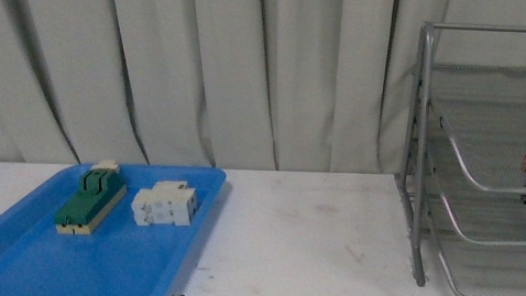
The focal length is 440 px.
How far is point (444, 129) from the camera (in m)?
0.437
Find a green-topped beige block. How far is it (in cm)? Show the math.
Pixel: (87, 199)
Opposite edges: (63, 233), (116, 171)
Span in the image = sqrt((116 - 63)^2 + (233 - 171)^2) = 82 px
True span ≈ 12.0 cm
Depth = focal length * true span / span in the image = 440 * 12.0 / 82 = 64.4 cm
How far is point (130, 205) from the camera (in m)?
0.654
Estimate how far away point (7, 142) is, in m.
0.757
